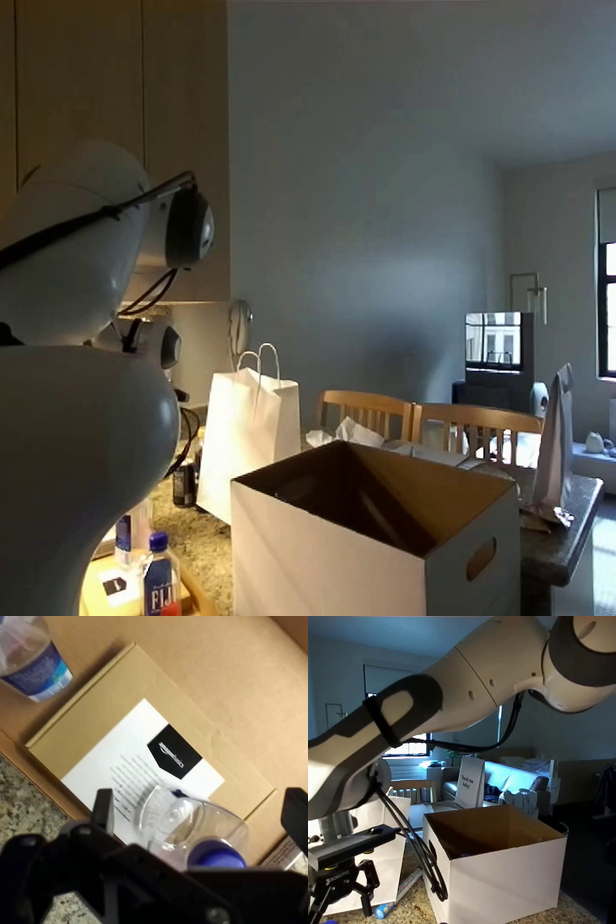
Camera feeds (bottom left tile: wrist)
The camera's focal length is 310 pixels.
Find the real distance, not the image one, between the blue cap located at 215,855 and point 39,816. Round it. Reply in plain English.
The estimated distance from point 39,816 to the blue cap located at 215,855 is 10in.
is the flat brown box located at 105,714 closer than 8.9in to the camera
No.
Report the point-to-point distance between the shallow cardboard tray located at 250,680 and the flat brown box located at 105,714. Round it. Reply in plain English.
The actual distance between the shallow cardboard tray located at 250,680 and the flat brown box located at 105,714 is close to 7in.
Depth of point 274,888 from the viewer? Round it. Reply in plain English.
Seen from the camera, point 274,888 lies at a depth of 4in.
